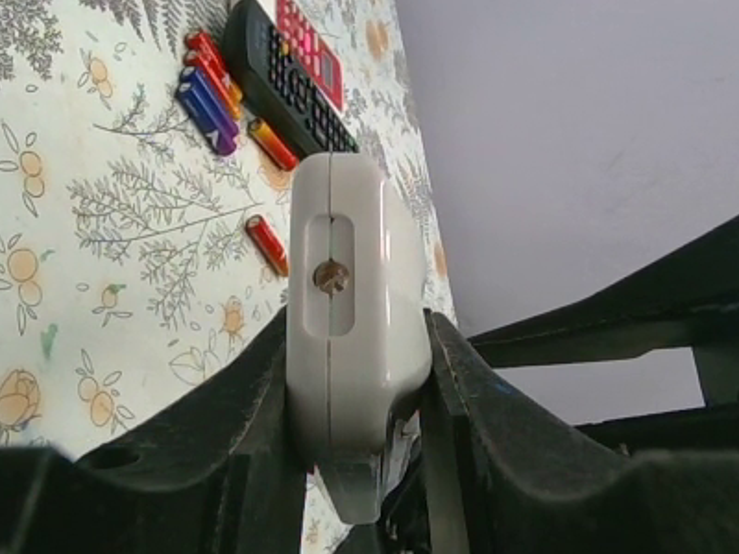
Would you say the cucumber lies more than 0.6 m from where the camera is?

I don't see a cucumber.

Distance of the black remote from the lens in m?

0.413 m

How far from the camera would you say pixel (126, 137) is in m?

0.301 m

